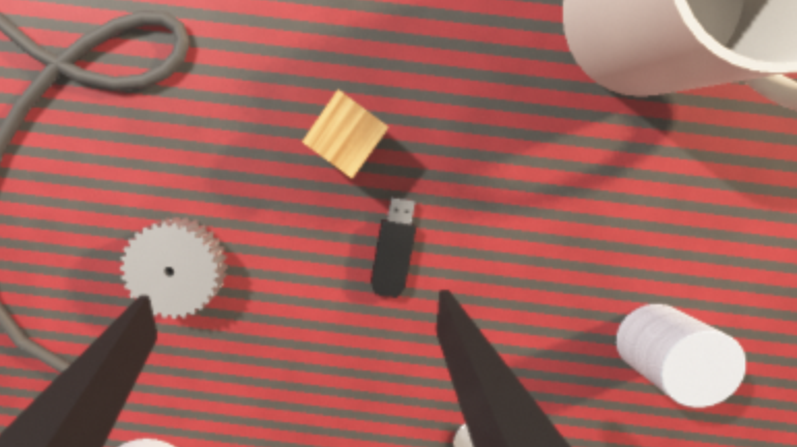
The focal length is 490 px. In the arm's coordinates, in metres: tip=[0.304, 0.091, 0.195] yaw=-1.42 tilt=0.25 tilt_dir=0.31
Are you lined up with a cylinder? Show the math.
Cylinder: at (682, 354)
Going straight down, the gripper lands at: (322, 230)
Gap right in the picture: about 0.166 m
Gap up in the picture: about -0.054 m
Picture right, in the arm's axes = (cos(yaw), sin(yaw)) = (cos(-1.42), sin(-1.42)) = (0.150, -0.989)
Picture up, in the arm's axes = (-sin(yaw), cos(yaw)) = (0.989, 0.150)
Move = gap right * picture right + gap up * picture up = 0.166 * (0.150, -0.989) + (-0.054) * (0.989, 0.150) = (-0.029, -0.172) m
New position = tip + move = (0.304, 0.091) + (-0.029, -0.172) = (0.275, -0.081) m
Distance to move = sqrt((-0.029)^2 + (-0.172)^2) = 0.174 m
Lined up (within 0.02 m)? 0.174 >= 0.02, so no
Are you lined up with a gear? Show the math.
Gear: at (174, 265)
Going straight down, the gripper lands at: (322, 230)
Gap right in the picture: about -0.074 m
Gap up in the picture: about -0.013 m
Picture right, in the arm's axes = (cos(yaw), sin(yaw)) = (cos(-1.42), sin(-1.42)) = (0.150, -0.989)
Picture up, in the arm's axes = (-sin(yaw), cos(yaw)) = (0.989, 0.150)
Move = gap right * picture right + gap up * picture up = -0.074 * (0.150, -0.989) + (-0.013) * (0.989, 0.150) = (-0.024, 0.071) m
New position = tip + move = (0.304, 0.091) + (-0.024, 0.071) = (0.280, 0.162) m
Distance to move = sqrt((-0.024)^2 + 0.071^2) = 0.075 m
Lined up (within 0.02 m)? 0.075 >= 0.02, so no
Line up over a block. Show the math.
Block: at (344, 133)
Going straight down, the gripper lands at: (322, 230)
Gap right in the picture: about 0.012 m
Gap up in the picture: about 0.049 m
Picture right, in the arm's axes = (cos(yaw), sin(yaw)) = (cos(-1.42), sin(-1.42)) = (0.150, -0.989)
Picture up, in the arm's axes = (-sin(yaw), cos(yaw)) = (0.989, 0.150)
Move = gap right * picture right + gap up * picture up = 0.012 * (0.150, -0.989) + 0.049 * (0.989, 0.150) = (0.050, -0.005) m
New position = tip + move = (0.304, 0.091) + (0.050, -0.005) = (0.354, 0.086) m
Distance to move = sqrt(0.050^2 + (-0.005)^2) = 0.050 m
Lined up before moving (within 0.02 m)? 0.050 >= 0.02, so no
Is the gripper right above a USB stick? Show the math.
USB stick: at (394, 249)
Going straight down, the gripper lands at: (322, 230)
Gap right in the picture: about 0.037 m
Gap up in the picture: about -0.009 m
Picture right, in the arm's axes = (cos(yaw), sin(yaw)) = (cos(-1.42), sin(-1.42)) = (0.150, -0.989)
Picture up, in the arm's axes = (-sin(yaw), cos(yaw)) = (0.989, 0.150)
Move = gap right * picture right + gap up * picture up = 0.037 * (0.150, -0.989) + (-0.009) * (0.989, 0.150) = (-0.003, -0.038) m
New position = tip + move = (0.304, 0.091) + (-0.003, -0.038) = (0.301, 0.053) m
Distance to move = sqrt((-0.003)^2 + (-0.038)^2) = 0.038 m
Lined up (within 0.02 m)? 0.038 >= 0.02, so no
